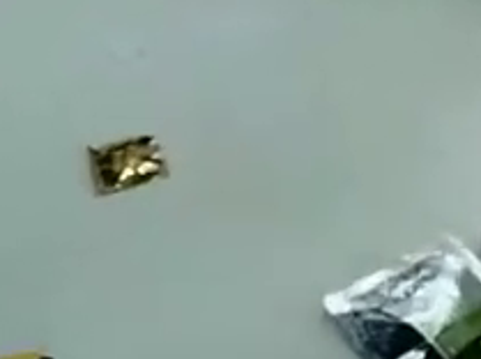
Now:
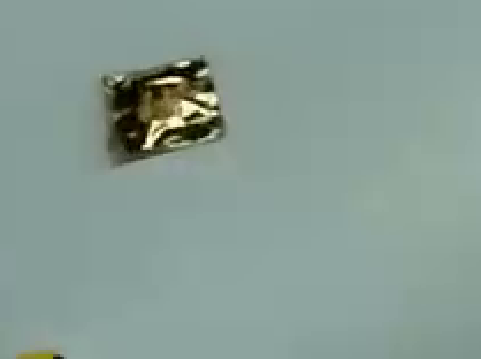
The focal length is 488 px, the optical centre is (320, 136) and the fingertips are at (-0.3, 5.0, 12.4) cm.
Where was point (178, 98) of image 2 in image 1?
[136, 157]
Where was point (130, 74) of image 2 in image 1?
[105, 146]
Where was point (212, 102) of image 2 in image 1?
[159, 158]
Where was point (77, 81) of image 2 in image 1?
[61, 148]
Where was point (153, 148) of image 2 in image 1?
[121, 186]
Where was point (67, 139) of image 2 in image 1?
[57, 186]
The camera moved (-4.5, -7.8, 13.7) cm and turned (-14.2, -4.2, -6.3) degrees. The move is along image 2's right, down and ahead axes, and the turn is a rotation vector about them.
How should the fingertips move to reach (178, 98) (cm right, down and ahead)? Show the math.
In image 1: (136, 157)
Lens distortion: small
Corrected for the turn = (136, 157) rotated by (14.2, 4.2, 6.3) degrees = (177, 17)
Shift in y = 17 - 98 = -81 px
Pixels from centre = 17 - 136 = -119 px
Depth = (focal length * move down - pixels from centre * move ahead) / shift = (488 * (-7.8) - (-119) * 13.7) / (-81) = (-3806.4 - (-1630.3)) / (-81) = -2176.1 / (-81) = 26.9 cm
Right of the camera ~ -8.1 cm
Down from the camera ~ -2.2 cm
Offset = (right, down, depth) - fingertips = (-8.1, -2.2, 26.9) - (-0.3, 5.0, 12.4) = (-7.8, -7.2, 14.5) cm
Between the fingers? no
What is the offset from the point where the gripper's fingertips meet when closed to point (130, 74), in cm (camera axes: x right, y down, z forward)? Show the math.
In image 1: (105, 146)
Lens distortion: large, but it has little effect on this depth
Corrected for the turn = (105, 146) rotated by (14.2, 4.2, 6.3) degrees = (147, 3)
Shift in y = 3 - 74 = -71 px
Pixels from centre = 3 - 136 = -133 px
Depth = (focal length * move down - pixels from centre * move ahead) / shift = (488 * (-7.8) - (-133) * 13.7) / (-71) = (-3806.4 - (-1822.1)) / (-71) = -1984.3 / (-71) = 27.9 cm
Right of the camera ~ -11.6 cm
Down from the camera ~ -3.8 cm
Offset = (right, down, depth) - fingertips = (-11.6, -3.8, 27.9) - (-0.3, 5.0, 12.4) = (-11.3, -8.8, 15.5) cm
Between the fingers? no
